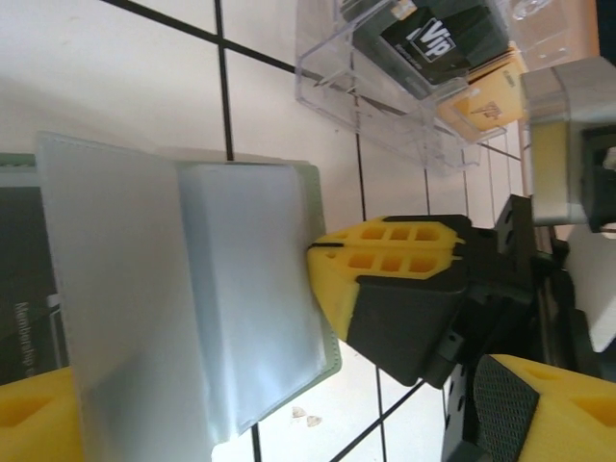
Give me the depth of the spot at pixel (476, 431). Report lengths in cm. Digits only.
13.1
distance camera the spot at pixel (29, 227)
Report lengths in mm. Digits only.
97
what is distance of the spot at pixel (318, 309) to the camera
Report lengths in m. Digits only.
0.179
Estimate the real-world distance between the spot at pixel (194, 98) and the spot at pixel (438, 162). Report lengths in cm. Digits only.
23.8
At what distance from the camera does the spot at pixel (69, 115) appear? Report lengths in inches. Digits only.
4.3
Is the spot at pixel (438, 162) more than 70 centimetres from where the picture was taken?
No
